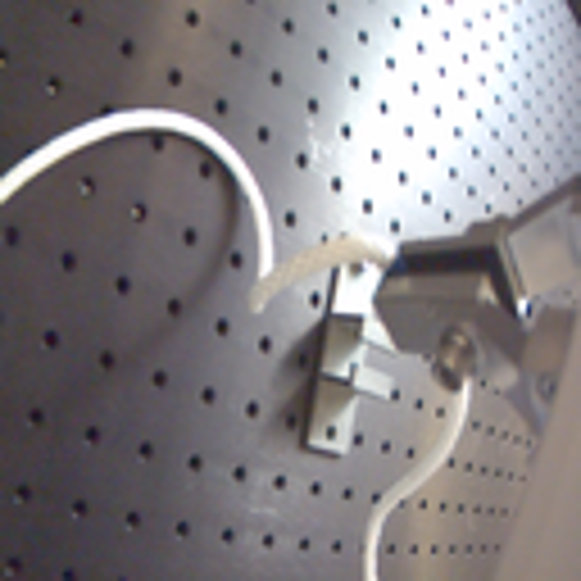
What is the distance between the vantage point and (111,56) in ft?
0.610

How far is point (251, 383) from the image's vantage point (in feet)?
0.758

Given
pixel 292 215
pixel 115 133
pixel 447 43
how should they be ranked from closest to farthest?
pixel 115 133
pixel 292 215
pixel 447 43

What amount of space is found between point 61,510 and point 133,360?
5.9 cm

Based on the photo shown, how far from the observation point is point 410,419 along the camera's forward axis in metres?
0.302

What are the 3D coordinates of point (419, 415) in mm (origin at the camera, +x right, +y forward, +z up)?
(83, 307, -61)

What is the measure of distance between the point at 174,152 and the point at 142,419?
90mm

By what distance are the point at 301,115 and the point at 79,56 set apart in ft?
0.382

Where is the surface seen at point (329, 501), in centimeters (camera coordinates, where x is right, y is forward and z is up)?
(1.9, 26.2, -8.9)

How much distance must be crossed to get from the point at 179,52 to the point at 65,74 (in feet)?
0.176

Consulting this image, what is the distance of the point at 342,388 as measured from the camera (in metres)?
0.261

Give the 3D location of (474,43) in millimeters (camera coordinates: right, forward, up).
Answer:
(144, 345, 151)

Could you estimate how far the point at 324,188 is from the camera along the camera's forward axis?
0.256 metres

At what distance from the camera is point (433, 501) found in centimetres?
32.0

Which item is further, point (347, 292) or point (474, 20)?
point (474, 20)

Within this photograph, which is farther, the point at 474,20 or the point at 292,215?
the point at 474,20

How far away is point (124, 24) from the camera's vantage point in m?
0.189

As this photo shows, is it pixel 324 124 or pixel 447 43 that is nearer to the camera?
pixel 324 124

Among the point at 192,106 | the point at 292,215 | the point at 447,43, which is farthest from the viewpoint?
the point at 447,43

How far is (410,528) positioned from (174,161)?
0.235 m

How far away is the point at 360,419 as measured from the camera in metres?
0.275

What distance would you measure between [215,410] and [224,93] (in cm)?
11.3

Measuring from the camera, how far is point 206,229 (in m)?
0.216
